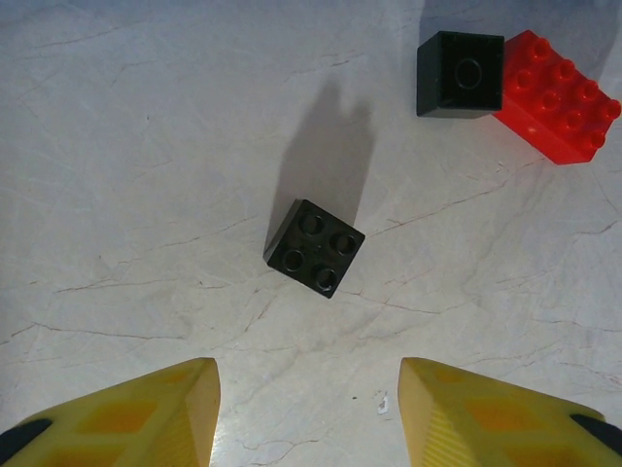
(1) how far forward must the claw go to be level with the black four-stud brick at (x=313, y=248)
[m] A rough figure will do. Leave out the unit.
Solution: 0.07
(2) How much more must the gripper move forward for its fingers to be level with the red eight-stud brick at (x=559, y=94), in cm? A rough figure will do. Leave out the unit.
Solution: 12
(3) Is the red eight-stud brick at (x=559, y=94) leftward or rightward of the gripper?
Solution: right
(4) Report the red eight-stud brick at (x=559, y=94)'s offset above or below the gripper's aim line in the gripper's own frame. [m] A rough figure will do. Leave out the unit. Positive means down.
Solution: -0.05
